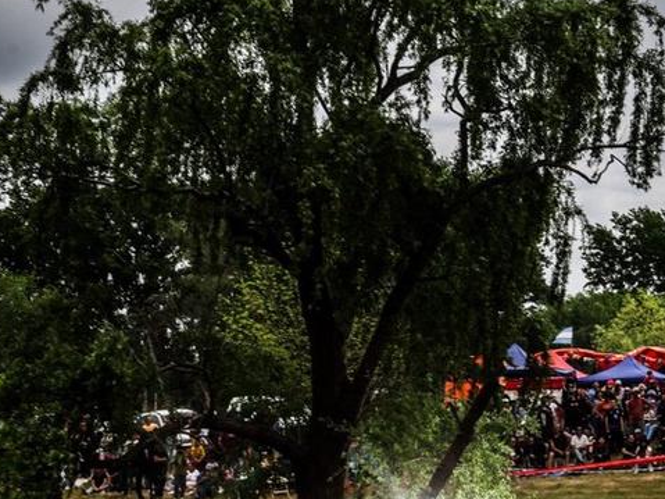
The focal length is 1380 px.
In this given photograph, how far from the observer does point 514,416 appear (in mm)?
21168

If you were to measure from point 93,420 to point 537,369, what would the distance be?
632 centimetres

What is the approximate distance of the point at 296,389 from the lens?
22609 millimetres

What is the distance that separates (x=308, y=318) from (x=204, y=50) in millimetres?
4333

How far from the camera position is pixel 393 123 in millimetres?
18358

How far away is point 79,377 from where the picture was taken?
19.0 metres

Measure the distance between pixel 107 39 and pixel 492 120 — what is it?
5.22 metres

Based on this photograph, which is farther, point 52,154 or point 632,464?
point 632,464

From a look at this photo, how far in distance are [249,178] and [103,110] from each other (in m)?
2.38

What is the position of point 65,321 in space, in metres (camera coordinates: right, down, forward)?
(-3.75, 1.04, 20.11)

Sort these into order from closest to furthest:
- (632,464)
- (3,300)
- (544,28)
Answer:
1. (544,28)
2. (3,300)
3. (632,464)

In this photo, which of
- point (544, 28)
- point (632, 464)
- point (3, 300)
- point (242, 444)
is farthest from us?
point (632, 464)

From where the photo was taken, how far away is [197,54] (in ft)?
59.1

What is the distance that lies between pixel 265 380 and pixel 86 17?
6.64 metres

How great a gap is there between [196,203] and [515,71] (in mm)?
4673

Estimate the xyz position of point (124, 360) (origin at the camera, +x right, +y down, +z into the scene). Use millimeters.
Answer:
(-2760, 1494, 18818)

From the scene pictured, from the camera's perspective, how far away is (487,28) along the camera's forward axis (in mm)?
17639

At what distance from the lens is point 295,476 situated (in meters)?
21.0

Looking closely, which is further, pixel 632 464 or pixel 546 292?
pixel 632 464

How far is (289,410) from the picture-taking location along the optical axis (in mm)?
22276

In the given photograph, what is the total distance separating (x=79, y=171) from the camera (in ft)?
62.9

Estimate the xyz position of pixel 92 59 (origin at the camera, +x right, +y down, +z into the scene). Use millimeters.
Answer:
(-3215, -2563, 19323)

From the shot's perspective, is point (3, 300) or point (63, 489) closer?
point (63, 489)
